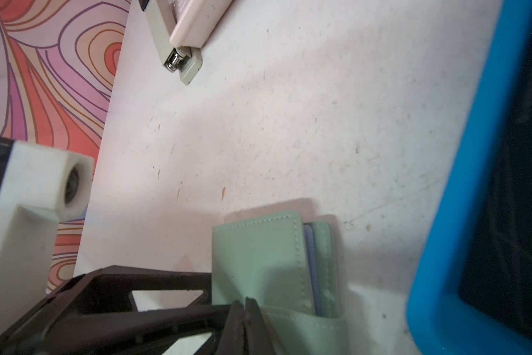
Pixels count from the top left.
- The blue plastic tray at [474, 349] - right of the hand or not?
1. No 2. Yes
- 2. Yes
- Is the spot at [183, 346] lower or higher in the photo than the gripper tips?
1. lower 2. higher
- 1. lower
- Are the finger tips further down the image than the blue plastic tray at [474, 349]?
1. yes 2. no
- 2. no
